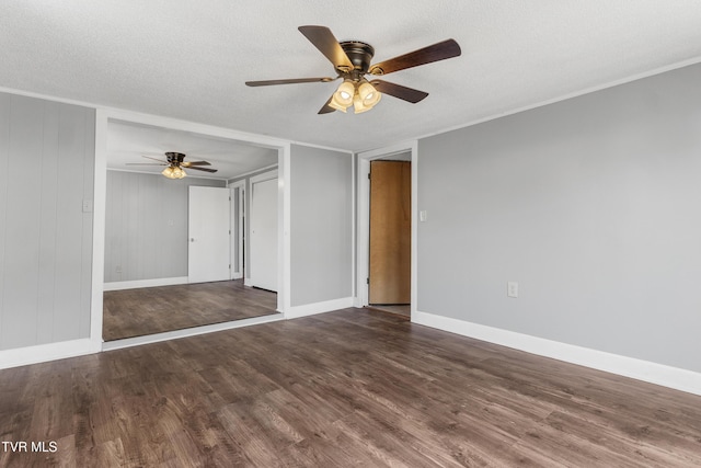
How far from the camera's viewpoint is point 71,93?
2.77m

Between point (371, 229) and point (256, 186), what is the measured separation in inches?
110

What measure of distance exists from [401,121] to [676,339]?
111 inches

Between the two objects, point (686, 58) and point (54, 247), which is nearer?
point (686, 58)

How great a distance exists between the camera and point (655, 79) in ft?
7.93

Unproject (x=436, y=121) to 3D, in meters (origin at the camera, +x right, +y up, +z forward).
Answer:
(0.90, 1.17, 3.46)

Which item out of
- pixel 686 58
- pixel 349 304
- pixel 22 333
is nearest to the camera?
pixel 686 58

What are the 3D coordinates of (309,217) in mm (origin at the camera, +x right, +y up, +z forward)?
(-554, 222, 4480)

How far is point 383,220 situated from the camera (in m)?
4.97

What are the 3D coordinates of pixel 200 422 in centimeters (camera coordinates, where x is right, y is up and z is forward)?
(-85, -107, 189)

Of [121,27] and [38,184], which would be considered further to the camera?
[38,184]

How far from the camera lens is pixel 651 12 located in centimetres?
176

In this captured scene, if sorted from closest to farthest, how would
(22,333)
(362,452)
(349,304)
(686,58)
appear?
(362,452)
(686,58)
(22,333)
(349,304)

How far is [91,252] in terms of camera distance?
3.02 metres

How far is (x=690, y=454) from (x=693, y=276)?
3.99 feet

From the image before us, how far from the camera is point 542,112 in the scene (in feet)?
9.78

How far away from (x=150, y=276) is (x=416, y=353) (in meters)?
5.80

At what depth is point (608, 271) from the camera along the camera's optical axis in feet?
8.59

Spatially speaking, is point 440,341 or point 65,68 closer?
point 65,68

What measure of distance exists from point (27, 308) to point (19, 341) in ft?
0.86

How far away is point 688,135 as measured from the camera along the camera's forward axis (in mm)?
2297

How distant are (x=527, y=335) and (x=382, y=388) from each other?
1.60 meters

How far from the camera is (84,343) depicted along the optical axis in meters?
2.95
